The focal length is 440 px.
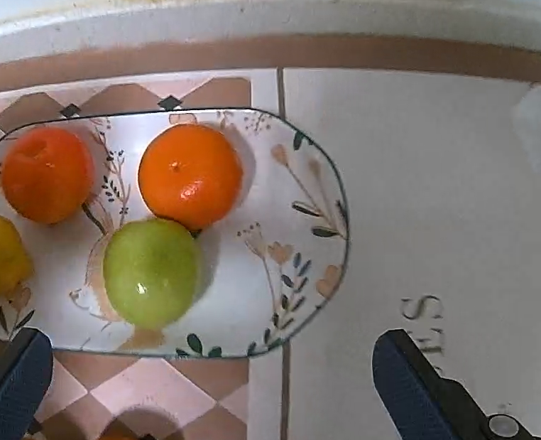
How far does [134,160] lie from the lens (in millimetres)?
289

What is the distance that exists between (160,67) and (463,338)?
298mm

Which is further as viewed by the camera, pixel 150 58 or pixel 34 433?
pixel 150 58

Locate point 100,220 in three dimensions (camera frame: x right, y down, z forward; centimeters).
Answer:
(-11.3, 0.1, 27.8)

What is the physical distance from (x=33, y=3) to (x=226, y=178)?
228 mm

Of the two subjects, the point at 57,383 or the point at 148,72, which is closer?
the point at 57,383

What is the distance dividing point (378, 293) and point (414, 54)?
0.648 ft

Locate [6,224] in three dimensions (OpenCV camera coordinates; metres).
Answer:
(-0.163, 0.004, 0.238)

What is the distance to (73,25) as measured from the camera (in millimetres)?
301

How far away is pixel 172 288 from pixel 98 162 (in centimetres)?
12.5

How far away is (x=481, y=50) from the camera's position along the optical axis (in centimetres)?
33.6

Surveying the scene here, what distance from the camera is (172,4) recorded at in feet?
0.972

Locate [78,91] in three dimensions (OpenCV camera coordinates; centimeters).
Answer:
(-15.4, -10.5, 32.1)

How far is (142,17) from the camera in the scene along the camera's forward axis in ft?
0.998

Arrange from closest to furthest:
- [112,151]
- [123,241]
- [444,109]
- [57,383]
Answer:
[123,241] < [57,383] < [112,151] < [444,109]

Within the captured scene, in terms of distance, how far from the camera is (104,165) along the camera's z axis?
28.9 centimetres

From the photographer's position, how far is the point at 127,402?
248mm

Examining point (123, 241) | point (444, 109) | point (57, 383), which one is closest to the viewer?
point (123, 241)

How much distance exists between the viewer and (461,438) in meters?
0.070

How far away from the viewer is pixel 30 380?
89 millimetres

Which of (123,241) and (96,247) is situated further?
(96,247)

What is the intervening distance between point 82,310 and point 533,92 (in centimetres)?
37.9

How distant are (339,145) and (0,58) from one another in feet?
1.002
